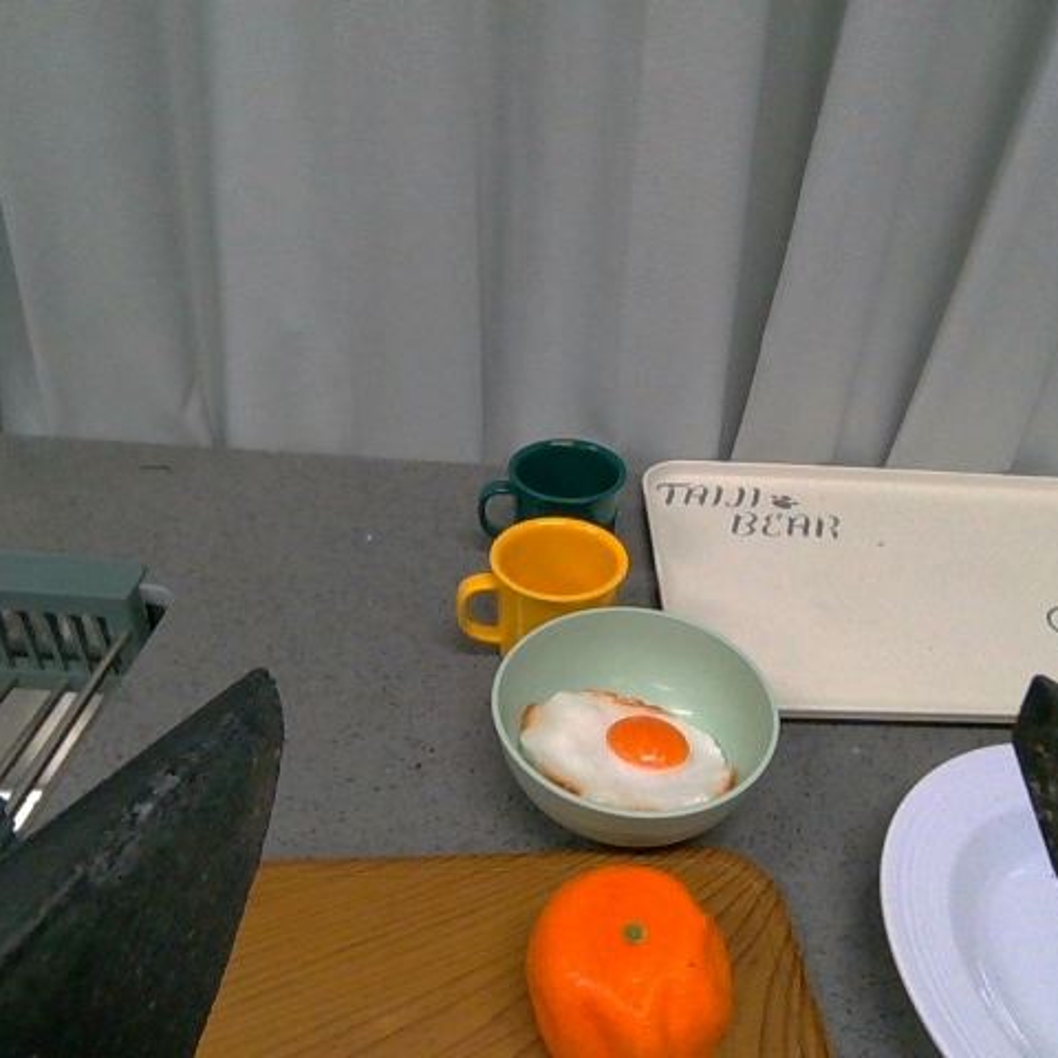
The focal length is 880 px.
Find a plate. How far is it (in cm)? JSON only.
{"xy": [986, 942], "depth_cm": 36.6}
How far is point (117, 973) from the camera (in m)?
0.07
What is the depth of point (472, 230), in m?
0.61
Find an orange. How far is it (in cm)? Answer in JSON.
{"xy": [629, 957], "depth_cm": 29.3}
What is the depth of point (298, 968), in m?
0.34
